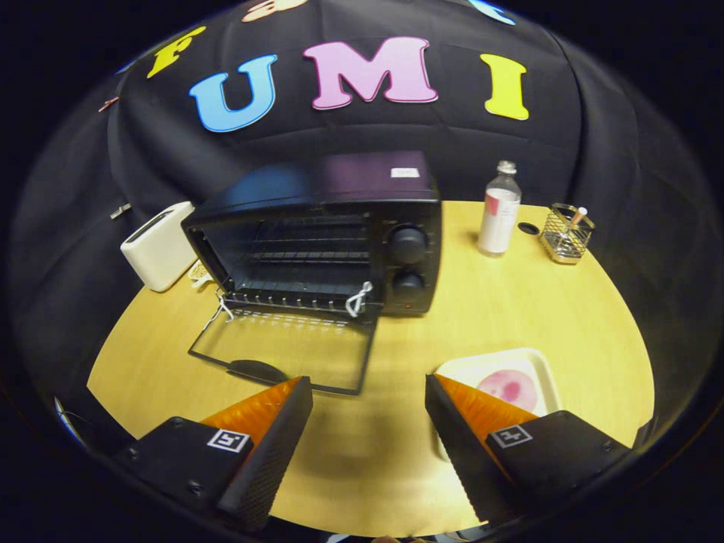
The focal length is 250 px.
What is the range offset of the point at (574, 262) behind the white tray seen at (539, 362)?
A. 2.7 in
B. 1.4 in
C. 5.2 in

C

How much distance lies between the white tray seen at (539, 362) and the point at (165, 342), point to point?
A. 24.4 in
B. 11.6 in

A

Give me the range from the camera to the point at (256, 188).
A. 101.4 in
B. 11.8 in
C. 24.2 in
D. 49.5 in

B

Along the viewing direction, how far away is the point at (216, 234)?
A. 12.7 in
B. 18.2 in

A

